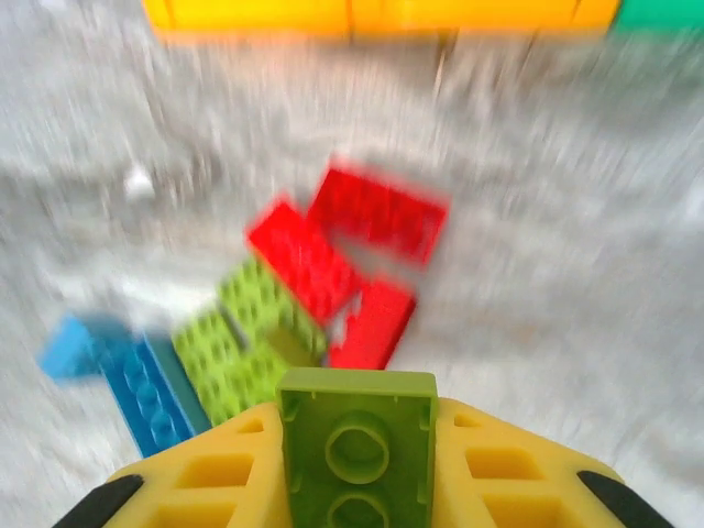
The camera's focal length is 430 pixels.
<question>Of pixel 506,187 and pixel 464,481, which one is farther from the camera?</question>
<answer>pixel 506,187</answer>
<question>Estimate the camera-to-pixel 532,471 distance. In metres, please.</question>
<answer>approx. 0.064 meters</answer>
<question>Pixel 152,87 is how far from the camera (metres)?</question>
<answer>approx. 0.277 meters</answer>
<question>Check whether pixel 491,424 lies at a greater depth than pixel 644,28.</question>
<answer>no</answer>
